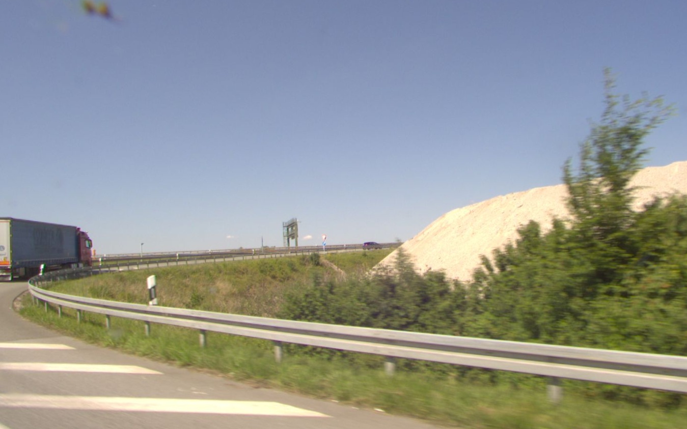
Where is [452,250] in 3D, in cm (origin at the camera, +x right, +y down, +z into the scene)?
(832, 264, 3739)

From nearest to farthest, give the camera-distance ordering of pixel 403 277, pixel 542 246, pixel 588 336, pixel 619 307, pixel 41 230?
1. pixel 619 307
2. pixel 588 336
3. pixel 403 277
4. pixel 542 246
5. pixel 41 230

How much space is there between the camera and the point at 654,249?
752 centimetres

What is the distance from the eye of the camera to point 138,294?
88.4 feet

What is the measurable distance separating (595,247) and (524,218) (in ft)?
91.4

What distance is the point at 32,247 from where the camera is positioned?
119 feet

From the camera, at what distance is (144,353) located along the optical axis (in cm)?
858

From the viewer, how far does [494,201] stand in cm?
4100

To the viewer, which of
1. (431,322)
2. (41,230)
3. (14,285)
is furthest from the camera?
(41,230)

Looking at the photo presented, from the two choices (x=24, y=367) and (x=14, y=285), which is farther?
(x=14, y=285)

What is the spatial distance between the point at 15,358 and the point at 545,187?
3560 cm

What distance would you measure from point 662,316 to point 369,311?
15.4 ft

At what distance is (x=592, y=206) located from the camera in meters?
8.43

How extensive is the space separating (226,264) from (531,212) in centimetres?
4056

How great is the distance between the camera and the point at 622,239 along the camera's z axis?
7.95 m

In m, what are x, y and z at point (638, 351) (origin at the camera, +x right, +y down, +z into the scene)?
(4.08, 1.81, 6.59)

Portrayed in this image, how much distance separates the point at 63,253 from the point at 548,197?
38902mm

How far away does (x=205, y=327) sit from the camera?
8427 mm

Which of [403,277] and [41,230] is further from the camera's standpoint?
[41,230]

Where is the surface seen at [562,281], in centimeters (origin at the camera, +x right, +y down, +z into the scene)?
(357, 104, 789)

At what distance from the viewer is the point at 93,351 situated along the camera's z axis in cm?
896

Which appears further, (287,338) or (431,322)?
(431,322)

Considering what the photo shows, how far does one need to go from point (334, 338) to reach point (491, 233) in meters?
31.1
